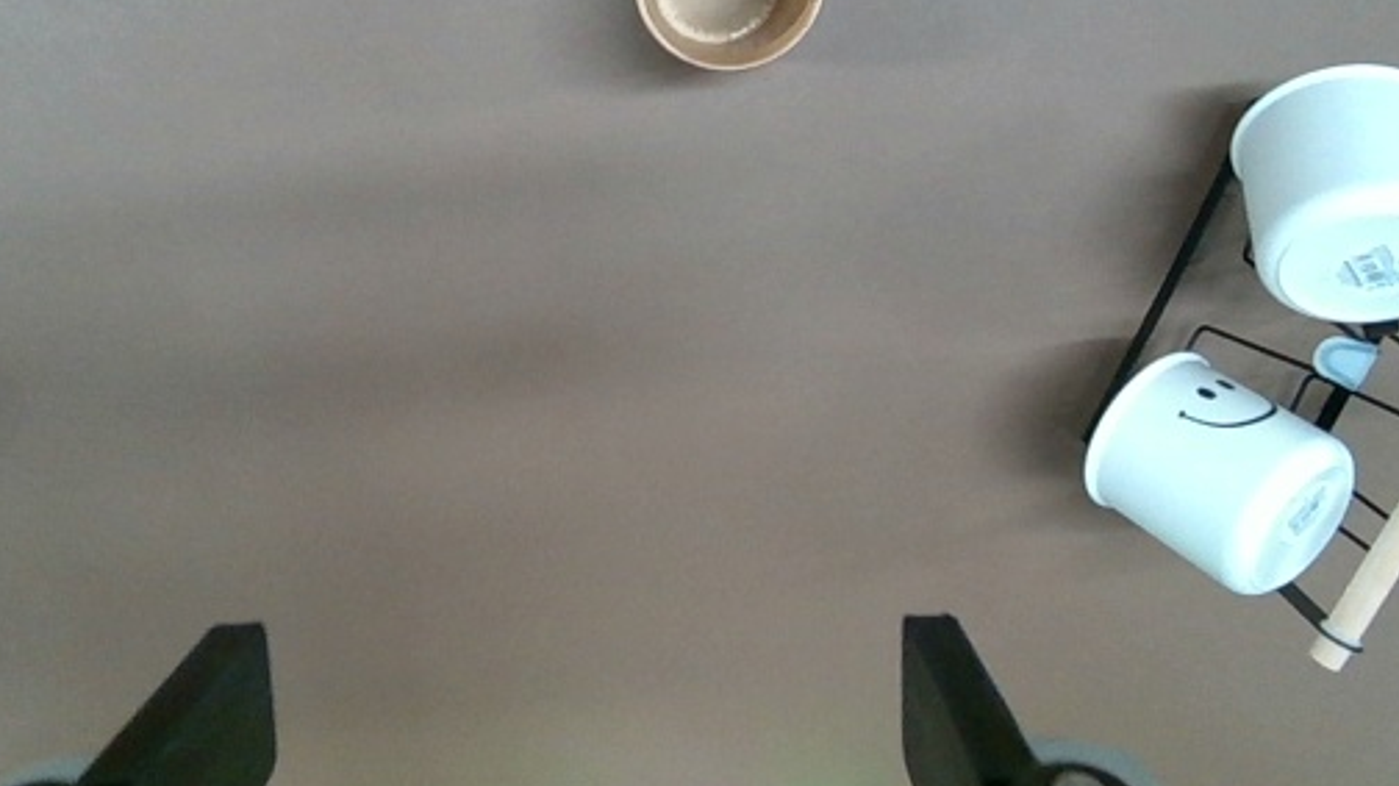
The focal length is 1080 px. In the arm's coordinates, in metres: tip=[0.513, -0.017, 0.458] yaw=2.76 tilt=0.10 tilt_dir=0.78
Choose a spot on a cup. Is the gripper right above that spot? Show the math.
Cup: at (1214, 467)
Spot straight below the gripper: (668, 178)
Offset right in the picture ≈ 0.254 m
Offset up in the picture ≈ -0.114 m
Picture right, in the arm's axes = (cos(yaw), sin(yaw)) = (cos(2.76), sin(2.76)) = (-0.928, 0.372)
Picture up, in the arm's axes = (-sin(yaw), cos(yaw)) = (-0.372, -0.928)
Move = offset right · picture right + offset up · picture up = 0.254 · (-0.928, 0.372) + (-0.114) · (-0.372, -0.928) = (-0.193, 0.200) m
Target = tip + move = (0.513, -0.017) + (-0.193, 0.200) = (0.320, 0.183) m
Length of the move = √((-0.193)² + 0.200²) = 0.278 m
Lined up (within 0.02 m)? 0.278 ≥ 0.02, so no
